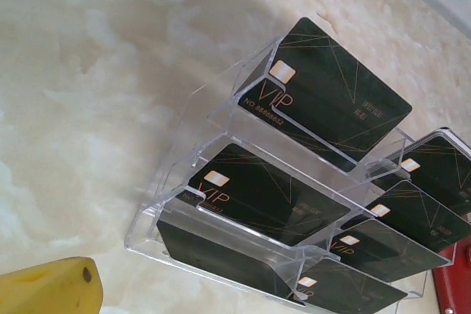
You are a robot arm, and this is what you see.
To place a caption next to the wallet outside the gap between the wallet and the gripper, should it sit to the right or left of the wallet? right
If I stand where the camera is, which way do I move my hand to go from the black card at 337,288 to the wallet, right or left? right
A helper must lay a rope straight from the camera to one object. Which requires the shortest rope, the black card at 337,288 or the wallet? the black card
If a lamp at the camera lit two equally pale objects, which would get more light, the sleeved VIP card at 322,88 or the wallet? the sleeved VIP card
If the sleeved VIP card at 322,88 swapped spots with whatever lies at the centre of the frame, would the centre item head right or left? right
